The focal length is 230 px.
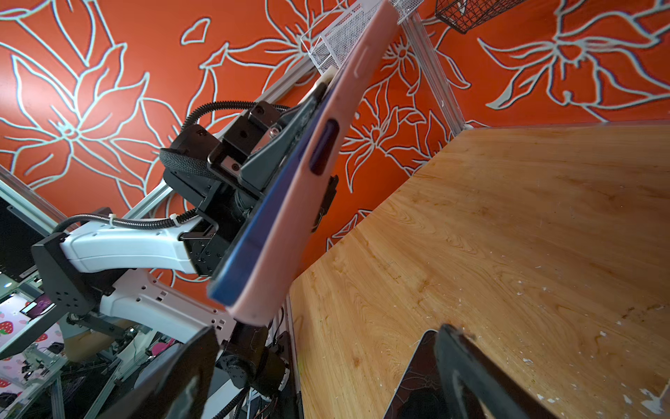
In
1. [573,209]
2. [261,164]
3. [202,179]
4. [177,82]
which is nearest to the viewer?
[261,164]

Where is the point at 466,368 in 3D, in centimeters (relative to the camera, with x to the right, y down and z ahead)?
(4.5, 5.0, 7.5)

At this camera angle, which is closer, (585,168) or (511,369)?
(511,369)

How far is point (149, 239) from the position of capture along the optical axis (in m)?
0.29

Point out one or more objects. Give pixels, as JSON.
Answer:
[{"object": "blue phone", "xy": [250, 236]}]

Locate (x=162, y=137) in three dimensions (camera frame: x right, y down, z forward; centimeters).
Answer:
(-41.8, -15.4, 59.5)

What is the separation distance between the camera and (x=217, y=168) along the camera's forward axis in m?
0.18

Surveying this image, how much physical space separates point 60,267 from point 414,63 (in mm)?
869

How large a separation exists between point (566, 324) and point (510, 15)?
533mm

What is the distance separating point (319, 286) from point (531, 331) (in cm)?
43.0

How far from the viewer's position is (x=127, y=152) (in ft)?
1.92

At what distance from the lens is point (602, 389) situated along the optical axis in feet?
0.72

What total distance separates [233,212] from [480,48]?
0.66m

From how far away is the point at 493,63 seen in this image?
560mm

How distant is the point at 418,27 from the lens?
659mm

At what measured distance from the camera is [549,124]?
521 millimetres

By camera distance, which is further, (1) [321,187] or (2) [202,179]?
(2) [202,179]

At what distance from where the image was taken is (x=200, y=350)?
0.270 feet
